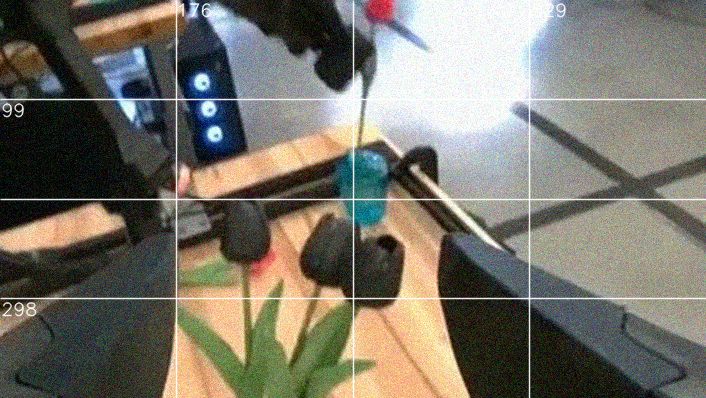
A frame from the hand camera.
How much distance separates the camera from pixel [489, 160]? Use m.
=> I'd estimate 2.65 metres.
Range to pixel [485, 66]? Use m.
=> The camera is 3.44 metres from pixel [485, 66].
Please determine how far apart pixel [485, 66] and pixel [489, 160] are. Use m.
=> Estimated: 0.96 metres.
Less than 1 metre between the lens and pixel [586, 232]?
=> No.
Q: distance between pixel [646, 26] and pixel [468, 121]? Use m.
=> Straight line: 1.37 metres.
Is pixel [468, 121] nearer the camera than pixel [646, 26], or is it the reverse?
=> Looks like pixel [468, 121].
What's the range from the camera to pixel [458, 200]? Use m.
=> It's 2.44 metres away.
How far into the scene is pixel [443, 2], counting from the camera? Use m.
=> 4.18 metres from the camera.
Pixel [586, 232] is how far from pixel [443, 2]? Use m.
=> About 2.42 metres.
